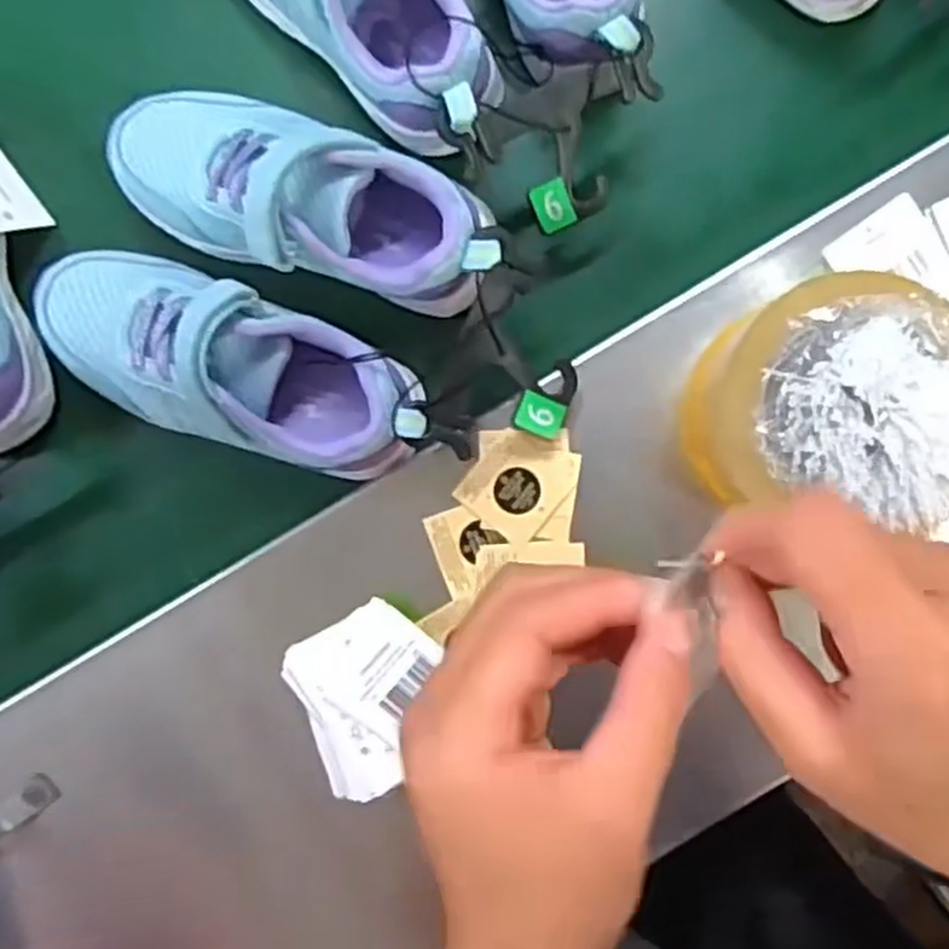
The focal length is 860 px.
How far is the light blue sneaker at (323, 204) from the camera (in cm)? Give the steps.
Edge pixels: (107, 134), (489, 237)
Real size parallel to the image plane ~ 18.0 cm
Apparent size = sqrt((489 - 107)**2 + (237 - 134)**2) = 396 px
Distance from the camera = focal length * real size / apparent size = 860 * 18.0 / 396 = 39.1 cm
